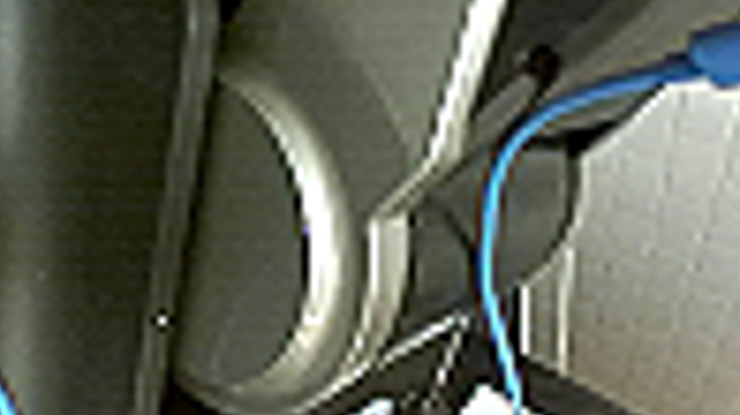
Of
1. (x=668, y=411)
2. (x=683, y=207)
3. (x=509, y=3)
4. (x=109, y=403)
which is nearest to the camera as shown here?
(x=509, y=3)

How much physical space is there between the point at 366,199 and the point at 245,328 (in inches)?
2.16

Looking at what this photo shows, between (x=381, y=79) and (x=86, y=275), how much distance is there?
0.11 metres

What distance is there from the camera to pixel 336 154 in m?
0.18

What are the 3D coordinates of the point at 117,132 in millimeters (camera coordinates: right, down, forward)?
(-73, -22, 188)

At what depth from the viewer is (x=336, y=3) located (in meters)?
0.18

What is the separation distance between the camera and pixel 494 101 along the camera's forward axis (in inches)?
6.87

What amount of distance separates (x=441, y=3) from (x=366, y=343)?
9.2cm

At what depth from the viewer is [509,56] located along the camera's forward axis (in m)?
0.17

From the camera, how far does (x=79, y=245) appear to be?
0.20 metres

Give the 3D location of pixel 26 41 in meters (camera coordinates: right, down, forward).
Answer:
(-0.096, -0.047, 0.179)

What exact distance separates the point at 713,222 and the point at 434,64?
1.22 metres

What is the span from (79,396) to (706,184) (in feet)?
3.91

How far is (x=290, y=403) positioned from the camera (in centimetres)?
20.0

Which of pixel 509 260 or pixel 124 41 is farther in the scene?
pixel 509 260

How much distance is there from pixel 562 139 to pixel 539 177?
20 mm

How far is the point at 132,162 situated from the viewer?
19.0cm

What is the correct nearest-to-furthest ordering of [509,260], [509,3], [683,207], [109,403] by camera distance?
[509,3] → [109,403] → [509,260] → [683,207]

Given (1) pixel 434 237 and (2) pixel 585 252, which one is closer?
(1) pixel 434 237

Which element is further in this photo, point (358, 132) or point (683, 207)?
point (683, 207)

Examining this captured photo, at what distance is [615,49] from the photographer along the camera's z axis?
0.17m

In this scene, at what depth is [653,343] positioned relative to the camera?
160.4 cm

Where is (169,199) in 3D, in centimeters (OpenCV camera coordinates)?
(-5.9, -0.2, 19.3)
